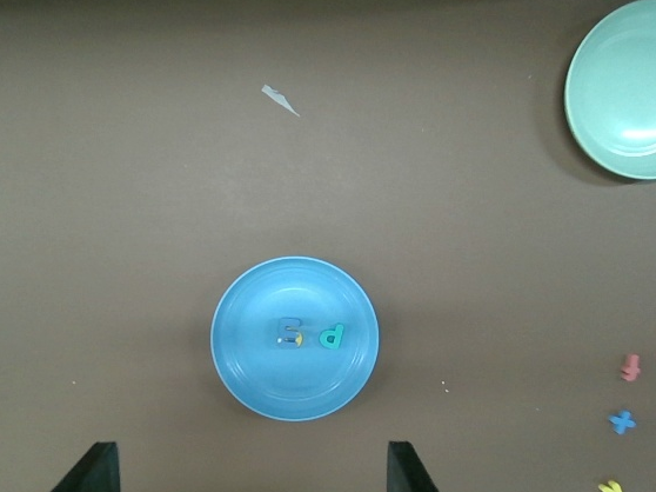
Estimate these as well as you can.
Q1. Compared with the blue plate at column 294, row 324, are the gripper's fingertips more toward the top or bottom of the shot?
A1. bottom

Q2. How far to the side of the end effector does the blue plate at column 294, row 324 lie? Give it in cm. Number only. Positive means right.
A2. 2.3

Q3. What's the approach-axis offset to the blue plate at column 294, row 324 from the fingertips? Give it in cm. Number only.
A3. 38.5

